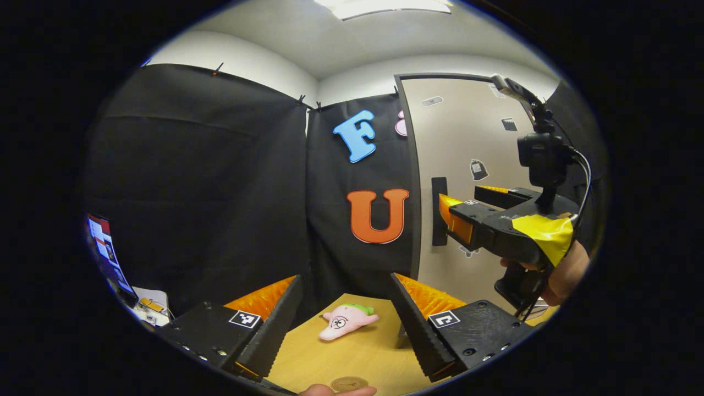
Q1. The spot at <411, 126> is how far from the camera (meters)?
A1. 0.352 meters

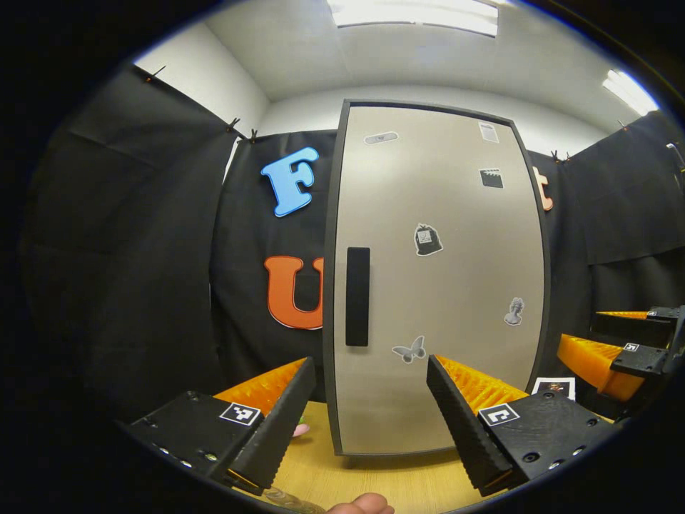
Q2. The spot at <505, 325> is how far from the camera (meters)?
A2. 0.275 meters

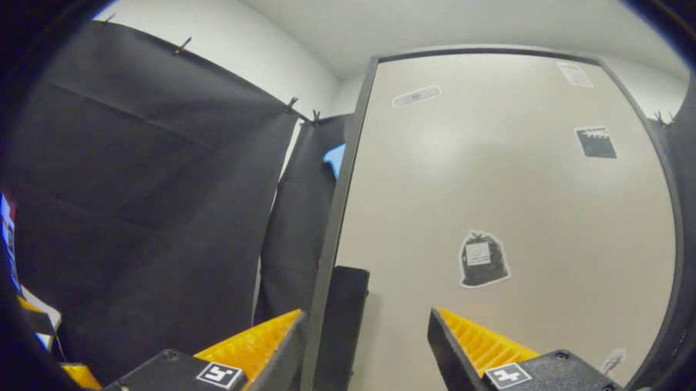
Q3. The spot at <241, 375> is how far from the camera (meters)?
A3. 0.058 meters

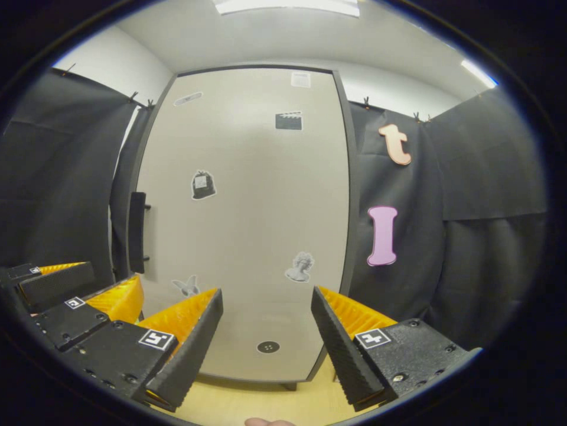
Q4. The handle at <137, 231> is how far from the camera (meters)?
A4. 0.228 meters

